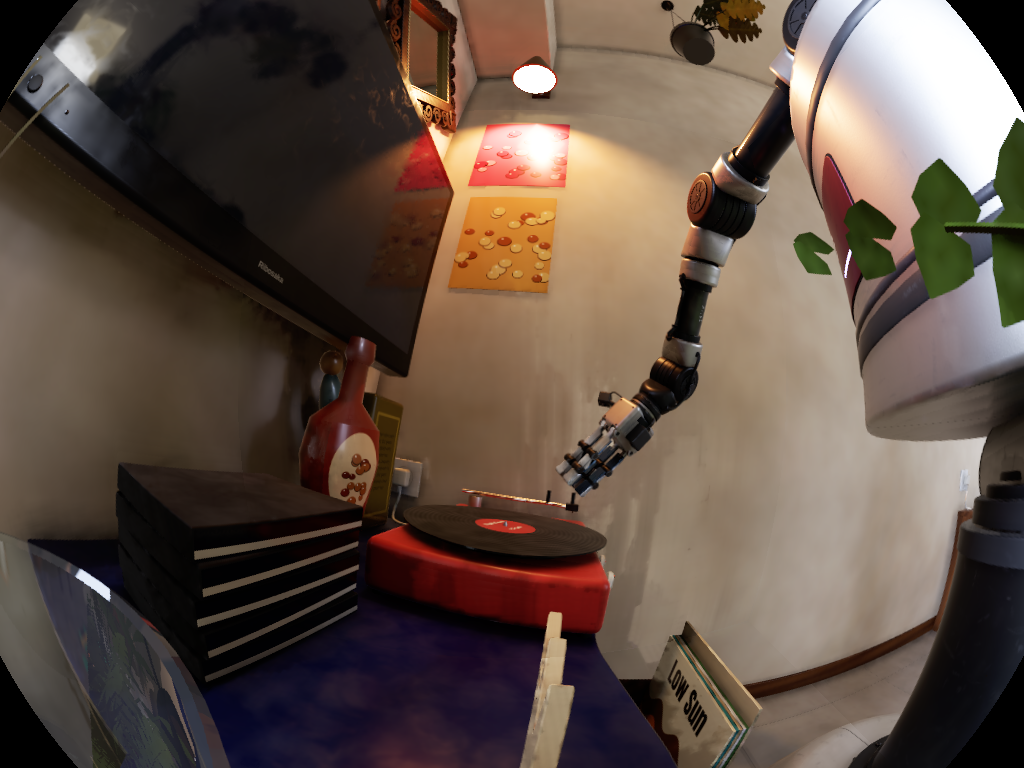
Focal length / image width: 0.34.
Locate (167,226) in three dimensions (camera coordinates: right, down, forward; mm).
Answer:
(-298, -136, 174)

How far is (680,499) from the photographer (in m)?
0.694

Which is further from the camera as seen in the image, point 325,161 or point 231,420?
point 231,420

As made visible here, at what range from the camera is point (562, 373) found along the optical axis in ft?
2.603

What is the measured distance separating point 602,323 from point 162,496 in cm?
83.4

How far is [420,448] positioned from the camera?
79.7 centimetres

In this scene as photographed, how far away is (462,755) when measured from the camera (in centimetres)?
12.3

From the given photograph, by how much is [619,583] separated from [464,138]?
4.683 feet

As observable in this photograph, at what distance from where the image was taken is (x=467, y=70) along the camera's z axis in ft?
3.300

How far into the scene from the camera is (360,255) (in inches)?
19.04

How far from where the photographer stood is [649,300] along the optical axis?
80.5 centimetres

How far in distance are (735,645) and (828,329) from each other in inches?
35.74

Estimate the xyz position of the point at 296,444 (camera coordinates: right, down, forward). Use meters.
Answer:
(-0.401, 0.113, 0.559)

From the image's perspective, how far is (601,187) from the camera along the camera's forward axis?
0.900 meters

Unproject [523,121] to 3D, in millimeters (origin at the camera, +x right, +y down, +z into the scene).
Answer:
(41, -946, 1012)

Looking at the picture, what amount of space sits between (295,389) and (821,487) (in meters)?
1.235

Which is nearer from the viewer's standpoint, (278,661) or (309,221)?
(278,661)

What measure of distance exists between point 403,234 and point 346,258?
0.617 feet

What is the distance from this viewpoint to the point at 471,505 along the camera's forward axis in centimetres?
68.6

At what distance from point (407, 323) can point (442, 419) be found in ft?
0.805

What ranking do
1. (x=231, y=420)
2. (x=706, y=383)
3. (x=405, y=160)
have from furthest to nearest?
(x=706, y=383)
(x=405, y=160)
(x=231, y=420)

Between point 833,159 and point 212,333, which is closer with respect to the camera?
point 833,159

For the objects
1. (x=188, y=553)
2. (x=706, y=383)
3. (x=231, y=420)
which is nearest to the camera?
(x=188, y=553)
